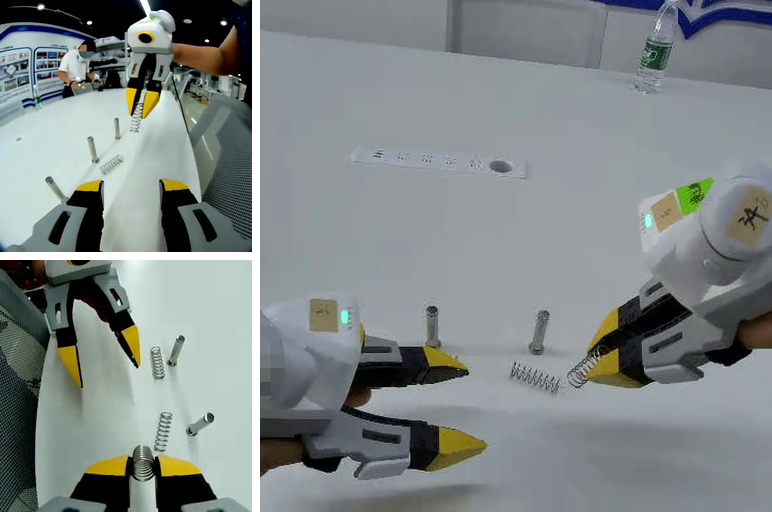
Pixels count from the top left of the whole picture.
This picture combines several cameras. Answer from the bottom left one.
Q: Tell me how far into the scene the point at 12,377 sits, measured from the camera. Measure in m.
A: approx. 0.239 meters
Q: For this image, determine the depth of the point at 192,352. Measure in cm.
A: approx. 28.6 centimeters
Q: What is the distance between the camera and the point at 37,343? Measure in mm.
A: approx. 300 millimeters
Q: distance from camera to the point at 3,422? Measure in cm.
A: approx. 20.7 centimeters
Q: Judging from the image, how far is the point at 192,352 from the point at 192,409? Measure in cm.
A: approx. 10.2 centimeters
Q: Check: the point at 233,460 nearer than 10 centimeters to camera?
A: no
